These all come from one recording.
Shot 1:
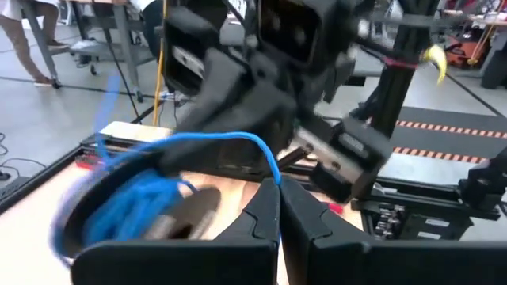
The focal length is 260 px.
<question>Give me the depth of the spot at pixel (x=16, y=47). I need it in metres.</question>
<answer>It's roughly 2.487 m from the lens.</answer>
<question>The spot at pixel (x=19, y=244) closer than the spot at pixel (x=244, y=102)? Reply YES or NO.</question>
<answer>NO.</answer>
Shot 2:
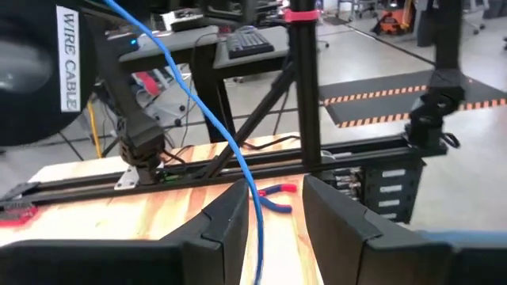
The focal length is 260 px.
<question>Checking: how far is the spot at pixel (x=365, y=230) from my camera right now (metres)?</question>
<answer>Around 0.062 m.</answer>
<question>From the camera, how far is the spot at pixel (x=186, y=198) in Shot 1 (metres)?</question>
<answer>0.129 m.</answer>
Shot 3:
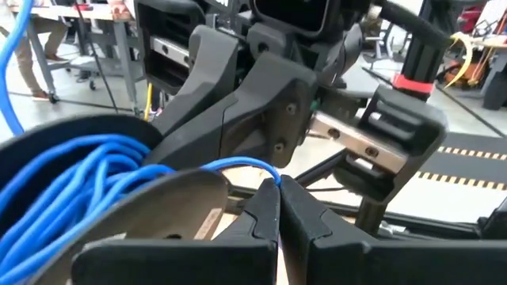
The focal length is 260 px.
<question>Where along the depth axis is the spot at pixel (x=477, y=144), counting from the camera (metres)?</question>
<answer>About 2.349 m.</answer>
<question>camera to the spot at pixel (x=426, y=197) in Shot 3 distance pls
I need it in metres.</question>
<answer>Around 1.662 m.</answer>
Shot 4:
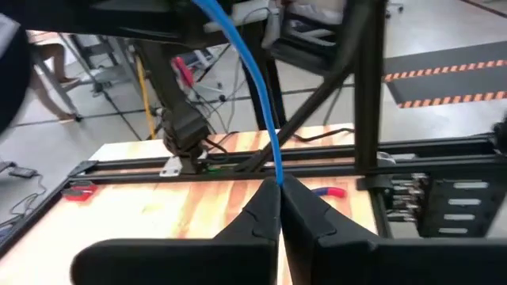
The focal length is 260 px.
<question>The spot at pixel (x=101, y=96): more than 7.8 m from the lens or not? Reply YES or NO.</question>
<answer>NO.</answer>
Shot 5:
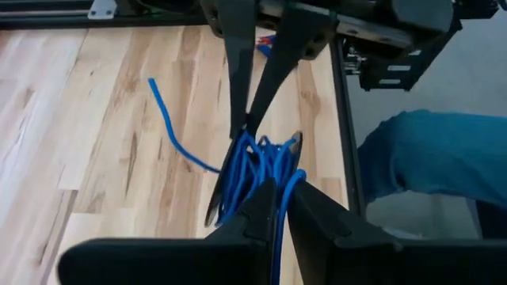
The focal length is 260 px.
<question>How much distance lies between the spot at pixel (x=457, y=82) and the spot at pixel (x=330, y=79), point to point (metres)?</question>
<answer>The distance is about 1.242 m.</answer>
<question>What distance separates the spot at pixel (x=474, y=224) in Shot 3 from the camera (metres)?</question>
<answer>About 0.522 m from the camera.</answer>
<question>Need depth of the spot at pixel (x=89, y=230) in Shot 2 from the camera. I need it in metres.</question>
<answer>Estimated at 0.495 m.</answer>
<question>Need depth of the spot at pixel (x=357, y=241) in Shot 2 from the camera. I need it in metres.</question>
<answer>0.063 m from the camera.</answer>
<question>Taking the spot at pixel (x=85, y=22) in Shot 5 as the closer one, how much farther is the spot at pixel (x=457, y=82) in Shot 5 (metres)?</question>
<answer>It's 0.785 m farther away.</answer>
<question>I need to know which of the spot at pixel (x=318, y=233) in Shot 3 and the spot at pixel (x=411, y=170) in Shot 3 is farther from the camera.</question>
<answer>The spot at pixel (x=411, y=170) in Shot 3 is deeper.</answer>
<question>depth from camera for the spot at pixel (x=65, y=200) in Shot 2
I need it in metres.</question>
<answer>Approximately 0.577 m.</answer>
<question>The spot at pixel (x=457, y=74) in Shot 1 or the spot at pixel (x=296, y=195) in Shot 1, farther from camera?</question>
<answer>The spot at pixel (x=457, y=74) in Shot 1 is farther.</answer>
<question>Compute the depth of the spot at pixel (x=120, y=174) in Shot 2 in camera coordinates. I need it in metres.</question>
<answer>Looks like 0.615 m.</answer>
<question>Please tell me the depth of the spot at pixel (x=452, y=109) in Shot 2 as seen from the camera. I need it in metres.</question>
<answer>I'd say 0.459 m.</answer>
